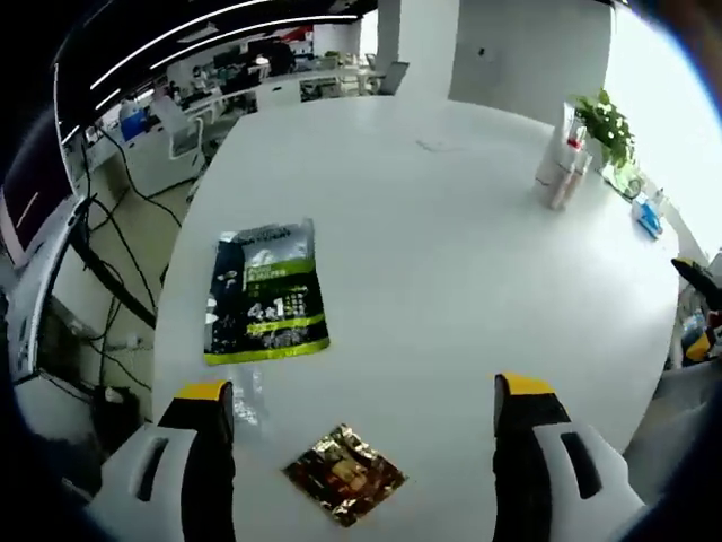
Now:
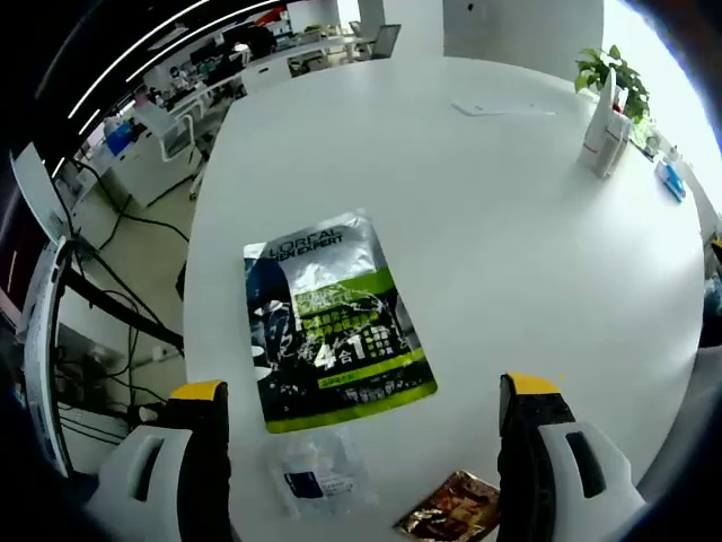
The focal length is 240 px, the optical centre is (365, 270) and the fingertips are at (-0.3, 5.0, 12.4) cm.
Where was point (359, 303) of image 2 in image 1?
[289, 278]
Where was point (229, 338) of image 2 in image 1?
[194, 292]
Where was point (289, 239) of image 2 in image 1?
[253, 231]
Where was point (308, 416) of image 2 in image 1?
[234, 353]
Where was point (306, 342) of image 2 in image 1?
[246, 300]
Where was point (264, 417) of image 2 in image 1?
[204, 352]
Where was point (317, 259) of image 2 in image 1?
[269, 246]
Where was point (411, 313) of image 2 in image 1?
[323, 290]
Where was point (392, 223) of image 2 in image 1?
[333, 229]
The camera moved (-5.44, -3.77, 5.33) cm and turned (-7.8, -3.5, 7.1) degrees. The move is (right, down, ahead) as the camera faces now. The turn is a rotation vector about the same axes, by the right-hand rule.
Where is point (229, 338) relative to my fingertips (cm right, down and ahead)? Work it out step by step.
In image 1: (194, 292)
Lens distortion: noticeable, but triangulation still works here
Without the rotation = (194, 292) rotated by (7.8, 3.5, -7.1) degrees = (218, 278)
Shift in y = 278 - 338 = -60 px
Pixels from centre = 278 - 270 = 8 px
Depth = (focal length * move down - pixels from centre * move ahead) / shift = (240 * (-3.77) - 8 * 5.33) / (-60) = (-904.8 - 42.64) / (-60) = -947.44 / (-60) = 15.8 cm
Right of the camera ≈ -10.5 cm
Down from the camera ≈ 5.2 cm
From the fingertips = (right, down, depth) - fingertips = (-10.5, 5.2, 15.8) - (-0.3, 5.0, 12.4) = (-10.2, 0.2, 3.4) cm
Is that point where the fingertips would close? no
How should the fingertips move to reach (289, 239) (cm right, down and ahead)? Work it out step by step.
In image 1: (253, 231)
Lens distortion: too large to triangulate
Estimated depth ≈ 20.5 cm
Right of the camera ≈ -6.8 cm
Down from the camera ≈ -2.8 cm
From the fingertips = (right, down, depth) - fingertips = (-6.8, -2.8, 20.5) - (-0.3, 5.0, 12.4) = (-6.5, -7.8, 8.1) cm
Is that point where the fingertips would close? no
